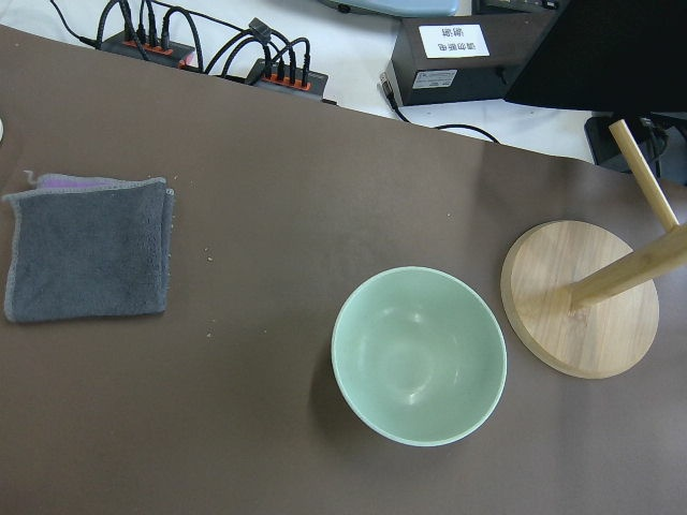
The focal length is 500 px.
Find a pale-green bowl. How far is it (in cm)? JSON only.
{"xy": [419, 349], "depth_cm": 41.8}
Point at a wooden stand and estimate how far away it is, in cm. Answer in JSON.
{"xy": [581, 299], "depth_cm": 44.0}
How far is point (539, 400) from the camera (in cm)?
42.8
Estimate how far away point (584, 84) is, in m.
0.48
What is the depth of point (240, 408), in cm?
39.7
